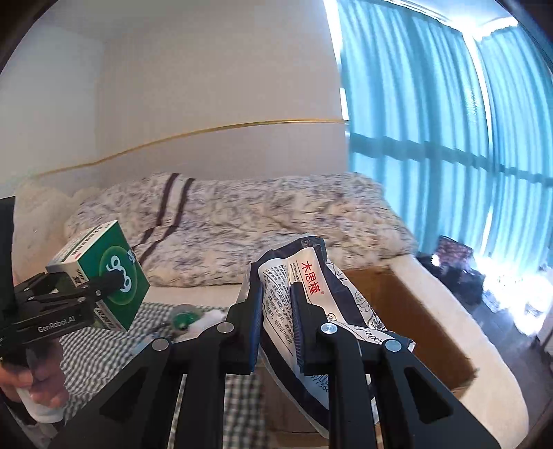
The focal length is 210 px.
Looking at the spot at pixel (322, 52) and the spot at pixel (198, 351), the one further back is the spot at pixel (322, 52).
By my estimate, the spot at pixel (233, 61) is 1.07 m from the camera.
The spot at pixel (329, 52) has a depth from the camera of 1.01 m.
Depth-wise, of the spot at pixel (296, 128) and the spot at pixel (432, 218), the nearer is the spot at pixel (296, 128).
Looking through the camera, the spot at pixel (178, 147) is about 1.29 m away.
